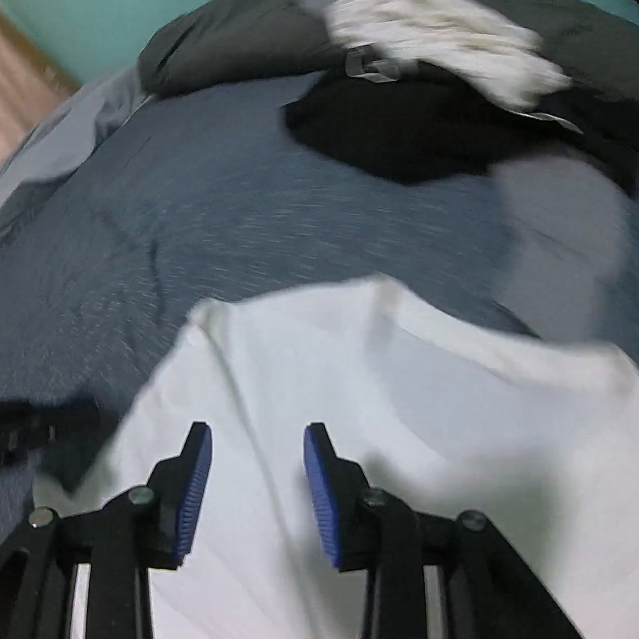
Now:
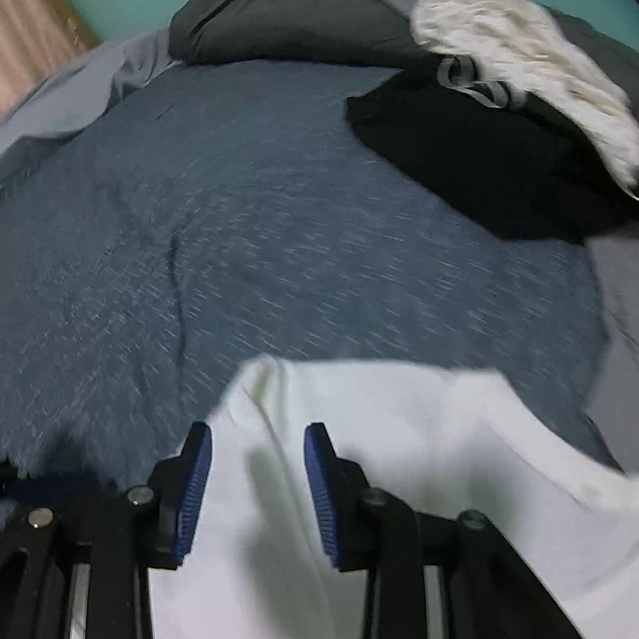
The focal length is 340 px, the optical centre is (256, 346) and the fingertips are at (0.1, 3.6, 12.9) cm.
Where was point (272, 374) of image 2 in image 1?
[217, 310]
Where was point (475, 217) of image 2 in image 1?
[382, 174]
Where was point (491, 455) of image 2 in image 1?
[395, 345]
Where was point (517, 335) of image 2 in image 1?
[415, 252]
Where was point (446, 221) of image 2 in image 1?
[356, 183]
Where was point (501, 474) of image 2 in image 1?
[407, 359]
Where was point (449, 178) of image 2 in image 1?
[355, 150]
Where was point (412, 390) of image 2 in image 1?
[320, 304]
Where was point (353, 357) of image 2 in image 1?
[274, 290]
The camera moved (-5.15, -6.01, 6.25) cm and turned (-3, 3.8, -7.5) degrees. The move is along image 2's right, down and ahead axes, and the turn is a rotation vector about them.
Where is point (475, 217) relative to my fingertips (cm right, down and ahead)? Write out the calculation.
Same point in image 1: (382, 174)
Lens distortion: too large to triangulate
Estimated depth: about 20.0 cm
Right of the camera: about 16.2 cm
Down from the camera: about -9.6 cm
Offset = (right, down, depth) - fingertips = (16.2, -9.6, 20.0) - (0.1, 3.6, 12.9) = (16.1, -13.2, 7.1) cm
Between the fingers? no
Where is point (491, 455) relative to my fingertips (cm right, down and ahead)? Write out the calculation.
Same point in image 1: (395, 345)
Lens distortion: too large to triangulate
Estimated depth: about 13.8 cm
Right of the camera: about 12.1 cm
Down from the camera: about 5.6 cm
Offset = (right, down, depth) - fingertips = (12.1, 5.6, 13.8) - (0.1, 3.6, 12.9) = (12.0, 2.0, 0.9) cm
Between the fingers? no
